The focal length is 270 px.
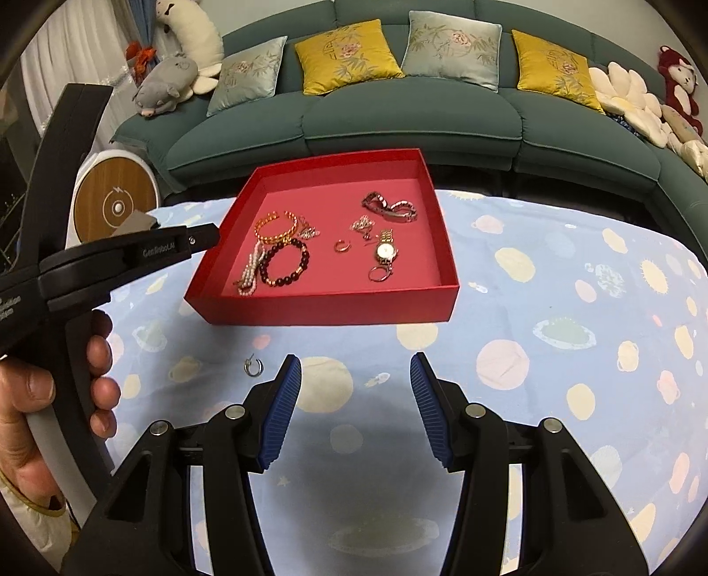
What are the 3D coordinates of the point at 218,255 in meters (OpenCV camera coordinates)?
(-0.153, -0.036, 0.279)

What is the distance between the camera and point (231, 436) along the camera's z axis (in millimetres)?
65

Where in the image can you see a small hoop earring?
(253,366)

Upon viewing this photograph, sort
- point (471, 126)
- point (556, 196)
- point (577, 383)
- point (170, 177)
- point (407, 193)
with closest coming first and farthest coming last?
point (577, 383) → point (407, 193) → point (471, 126) → point (556, 196) → point (170, 177)

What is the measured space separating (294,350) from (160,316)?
19.8cm

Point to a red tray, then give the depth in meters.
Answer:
(319, 306), 0.214 meters

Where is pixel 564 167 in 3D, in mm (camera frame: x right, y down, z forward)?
(690, -395, 633)

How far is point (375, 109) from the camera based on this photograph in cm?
70.9

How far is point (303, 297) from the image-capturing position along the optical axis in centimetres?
20.4

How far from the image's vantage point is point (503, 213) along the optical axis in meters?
0.298

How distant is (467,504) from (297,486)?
0.164 m

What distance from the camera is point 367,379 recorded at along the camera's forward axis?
205 mm

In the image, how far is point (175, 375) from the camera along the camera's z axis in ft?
0.740

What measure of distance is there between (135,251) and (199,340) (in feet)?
0.663

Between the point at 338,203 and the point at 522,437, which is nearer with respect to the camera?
the point at 522,437

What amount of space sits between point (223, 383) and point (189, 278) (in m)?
0.166

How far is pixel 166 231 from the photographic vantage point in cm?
9.1

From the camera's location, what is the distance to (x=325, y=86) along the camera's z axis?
0.887 meters

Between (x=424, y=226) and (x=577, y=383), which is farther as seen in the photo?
(x=424, y=226)
